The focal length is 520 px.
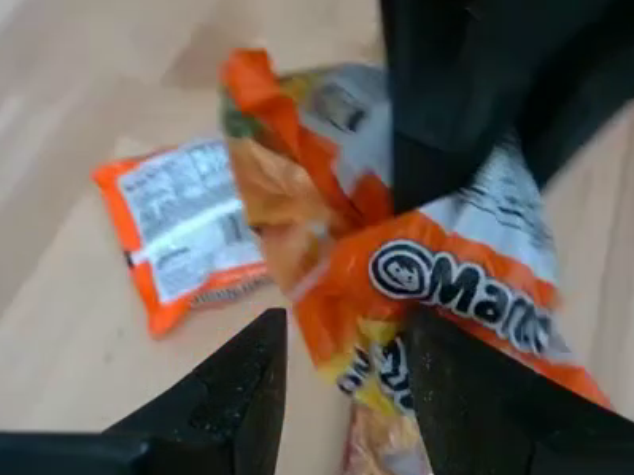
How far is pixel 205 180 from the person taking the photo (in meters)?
0.348

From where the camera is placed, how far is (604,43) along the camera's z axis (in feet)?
0.348

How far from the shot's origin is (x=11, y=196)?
35.5cm

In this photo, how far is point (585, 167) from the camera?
0.435 m

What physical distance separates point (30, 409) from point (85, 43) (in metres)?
0.287

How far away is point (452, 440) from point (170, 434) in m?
0.046

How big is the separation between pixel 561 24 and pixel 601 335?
0.340 m

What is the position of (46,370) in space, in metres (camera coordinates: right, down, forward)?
(-0.170, 0.084, 0.315)

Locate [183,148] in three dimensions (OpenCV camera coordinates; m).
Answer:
(-0.094, -0.062, 0.356)

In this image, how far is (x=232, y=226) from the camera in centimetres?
33.9

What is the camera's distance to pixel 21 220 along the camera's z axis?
13.77 inches

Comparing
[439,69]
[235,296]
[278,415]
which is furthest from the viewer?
[235,296]

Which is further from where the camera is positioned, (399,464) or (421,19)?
(399,464)

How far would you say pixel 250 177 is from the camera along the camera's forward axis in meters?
0.135

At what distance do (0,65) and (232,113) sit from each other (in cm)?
36.2

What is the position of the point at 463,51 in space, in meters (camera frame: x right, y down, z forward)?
(0.028, -0.036, 0.101)

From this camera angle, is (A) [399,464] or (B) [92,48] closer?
(A) [399,464]

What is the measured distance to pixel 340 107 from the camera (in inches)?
5.12

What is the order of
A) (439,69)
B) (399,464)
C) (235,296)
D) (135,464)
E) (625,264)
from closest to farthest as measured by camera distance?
(135,464), (439,69), (399,464), (235,296), (625,264)

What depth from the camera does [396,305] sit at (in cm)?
10.7

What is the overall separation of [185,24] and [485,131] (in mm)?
394

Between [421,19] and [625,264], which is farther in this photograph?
[625,264]
